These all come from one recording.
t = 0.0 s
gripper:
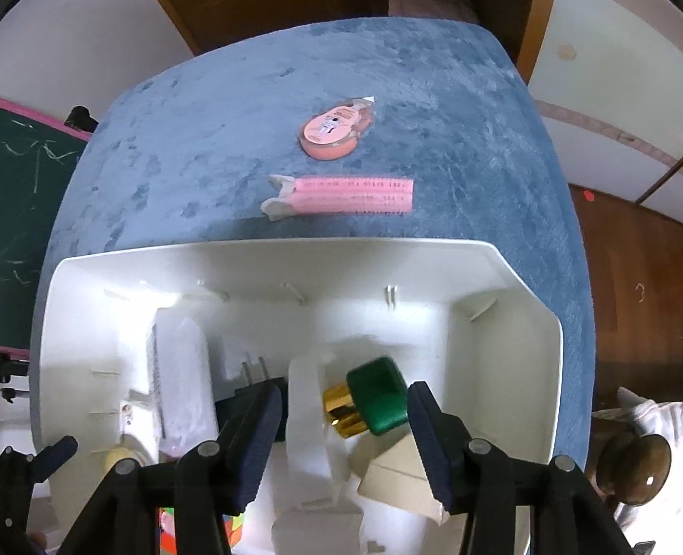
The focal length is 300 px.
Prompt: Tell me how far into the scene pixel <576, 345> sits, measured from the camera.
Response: About 15.4 cm.

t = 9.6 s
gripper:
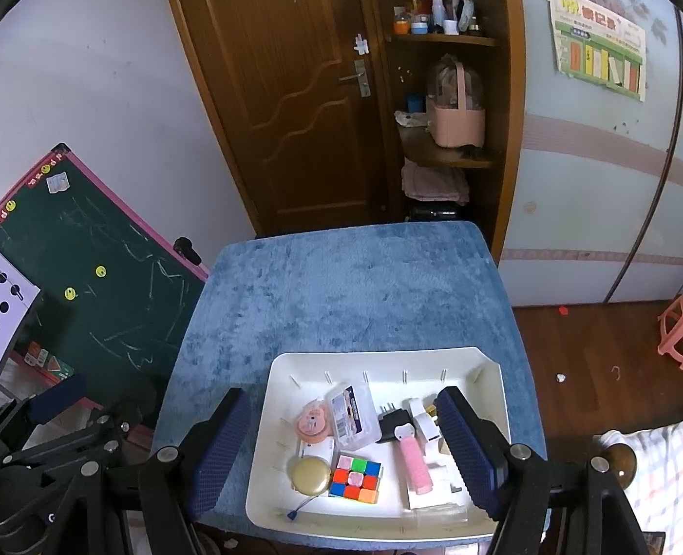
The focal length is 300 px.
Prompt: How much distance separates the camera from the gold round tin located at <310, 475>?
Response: About 31.8 cm.

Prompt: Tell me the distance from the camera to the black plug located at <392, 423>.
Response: About 36.7 cm.

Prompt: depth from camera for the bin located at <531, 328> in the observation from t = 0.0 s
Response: About 10.5 cm.

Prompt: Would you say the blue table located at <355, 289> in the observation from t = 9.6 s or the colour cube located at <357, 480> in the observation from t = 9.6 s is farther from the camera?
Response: The blue table.

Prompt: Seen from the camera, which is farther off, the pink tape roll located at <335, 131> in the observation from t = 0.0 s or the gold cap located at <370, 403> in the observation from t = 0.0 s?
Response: The pink tape roll.

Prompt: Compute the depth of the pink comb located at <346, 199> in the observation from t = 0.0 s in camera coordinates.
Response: About 19.2 cm.

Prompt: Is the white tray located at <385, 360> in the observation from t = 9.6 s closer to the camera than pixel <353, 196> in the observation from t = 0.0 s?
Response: No.

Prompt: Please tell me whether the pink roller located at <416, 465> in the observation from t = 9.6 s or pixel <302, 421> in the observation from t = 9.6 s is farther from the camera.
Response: Pixel <302, 421> in the observation from t = 9.6 s.

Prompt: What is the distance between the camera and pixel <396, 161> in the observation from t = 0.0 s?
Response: About 21.7 cm.

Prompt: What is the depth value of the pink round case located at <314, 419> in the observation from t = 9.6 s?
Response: About 38.5 cm.

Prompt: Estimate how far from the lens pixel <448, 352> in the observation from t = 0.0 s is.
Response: About 16.9 cm.

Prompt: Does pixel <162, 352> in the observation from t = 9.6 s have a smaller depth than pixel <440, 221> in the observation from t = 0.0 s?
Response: No.

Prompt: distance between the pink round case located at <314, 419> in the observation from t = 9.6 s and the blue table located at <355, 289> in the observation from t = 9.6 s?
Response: About 27.2 cm.

